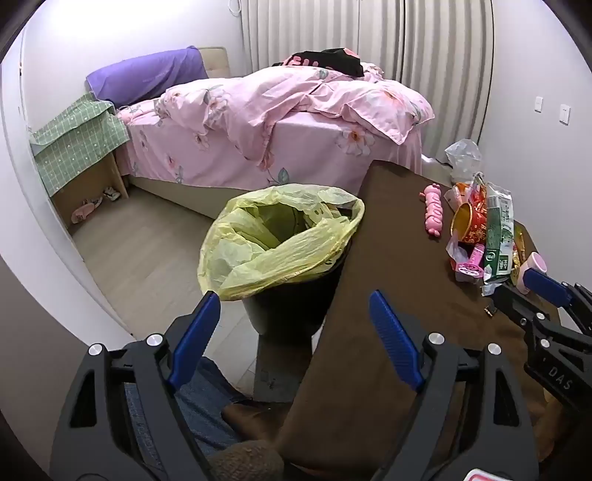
Question: Before the grasp: does the yellow plastic trash bag fit within a 20 cm grip aperture?
[1] No
[2] Yes
Answer: [1]

Question: please estimate depth for the yellow plastic trash bag
[1] 44.3 cm
[2] 26.4 cm
Answer: [1]

Question: If you measured from the camera, would the red-and-gold paper cup or the pink segmented caterpillar toy be closer?
[1] the red-and-gold paper cup
[2] the pink segmented caterpillar toy
Answer: [1]

